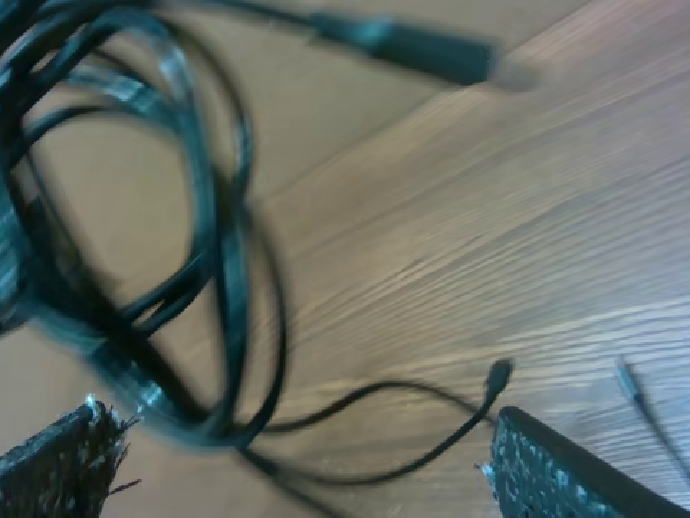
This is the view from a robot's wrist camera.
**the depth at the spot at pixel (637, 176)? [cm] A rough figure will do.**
43 centimeters.

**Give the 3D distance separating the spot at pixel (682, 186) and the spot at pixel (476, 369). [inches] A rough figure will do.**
Roughly 9 inches.

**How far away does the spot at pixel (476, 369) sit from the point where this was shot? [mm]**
It's about 441 millimeters away.

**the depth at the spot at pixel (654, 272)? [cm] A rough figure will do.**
Somewhere near 39 centimeters.

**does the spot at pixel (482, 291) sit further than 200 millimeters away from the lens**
Yes

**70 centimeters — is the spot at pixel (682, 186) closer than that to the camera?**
Yes

